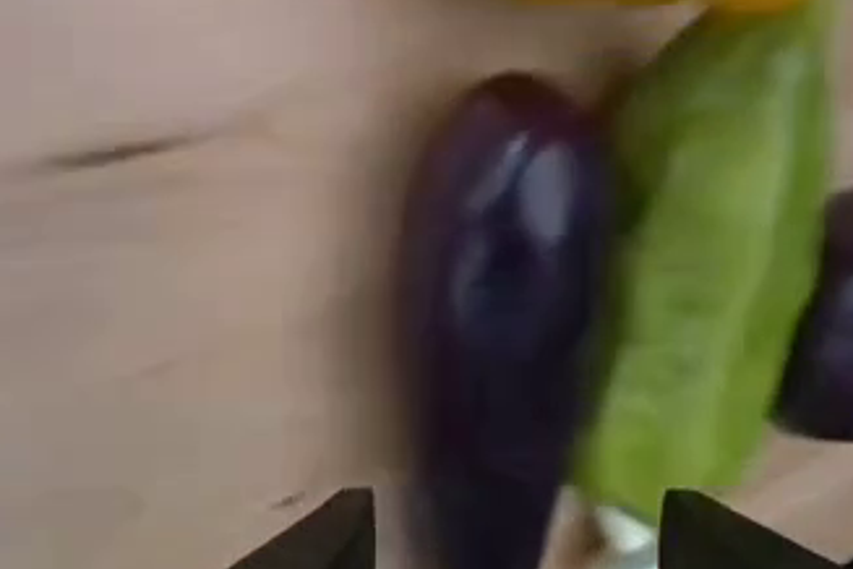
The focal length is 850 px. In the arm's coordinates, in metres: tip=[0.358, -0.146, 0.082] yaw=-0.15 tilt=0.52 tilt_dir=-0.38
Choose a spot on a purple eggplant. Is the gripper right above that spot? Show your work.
Purple eggplant: at (491, 348)
Where the gripper would land: (252, 300)
Error right in the image ~ 0.035 m
Error up in the image ~ -0.004 m
Image right, in the arm's axes = (cos(yaw), sin(yaw)) = (cos(-0.15), sin(-0.15)) = (0.989, -0.149)
Image up, in the arm's axes = (-sin(yaw), cos(yaw)) = (0.149, 0.989)
Move = error right * image right + error up * image up = 0.035 * (0.989, -0.149) + (-0.004) * (0.149, 0.989) = (0.034, -0.009) m
New position = tip + move = (0.358, -0.146) + (0.034, -0.009) = (0.392, -0.155) m
Length of the move = sqrt(0.034**2 + (-0.009)**2) = 0.035 m
Lined up (within 0.02 m)? 0.035 >= 0.02, so no
